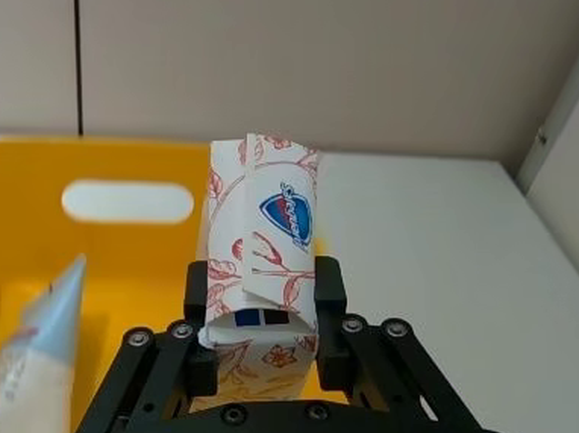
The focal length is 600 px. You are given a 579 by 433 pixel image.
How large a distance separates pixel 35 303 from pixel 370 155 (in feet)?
1.159

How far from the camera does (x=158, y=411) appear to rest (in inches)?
5.29

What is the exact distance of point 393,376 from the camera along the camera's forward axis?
0.148 meters

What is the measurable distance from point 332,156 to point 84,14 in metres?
0.254

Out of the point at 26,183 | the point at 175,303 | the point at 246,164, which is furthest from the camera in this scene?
the point at 175,303

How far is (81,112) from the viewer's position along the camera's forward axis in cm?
50.3

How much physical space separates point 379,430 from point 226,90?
422 mm

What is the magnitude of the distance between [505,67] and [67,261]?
40.2cm

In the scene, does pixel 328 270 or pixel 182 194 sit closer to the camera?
pixel 328 270

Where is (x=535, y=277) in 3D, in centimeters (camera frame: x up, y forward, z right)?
(-4.9, 48.9, 19.6)

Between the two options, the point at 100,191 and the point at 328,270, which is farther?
the point at 100,191

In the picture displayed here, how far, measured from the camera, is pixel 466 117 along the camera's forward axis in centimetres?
57.0

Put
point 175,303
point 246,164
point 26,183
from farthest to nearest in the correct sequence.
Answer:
point 175,303
point 26,183
point 246,164

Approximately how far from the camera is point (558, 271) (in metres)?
0.502

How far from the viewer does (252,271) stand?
0.152 m

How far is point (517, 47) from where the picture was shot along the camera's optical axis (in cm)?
52.0

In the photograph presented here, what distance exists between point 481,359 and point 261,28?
293mm

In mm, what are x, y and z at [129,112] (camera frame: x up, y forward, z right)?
(90, 509, -139)

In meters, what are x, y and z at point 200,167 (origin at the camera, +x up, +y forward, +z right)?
(0.029, 0.353, -0.053)

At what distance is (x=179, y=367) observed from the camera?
0.476 ft

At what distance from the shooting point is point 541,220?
1.883 feet

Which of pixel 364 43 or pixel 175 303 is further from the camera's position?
pixel 364 43

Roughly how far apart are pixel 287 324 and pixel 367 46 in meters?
0.388
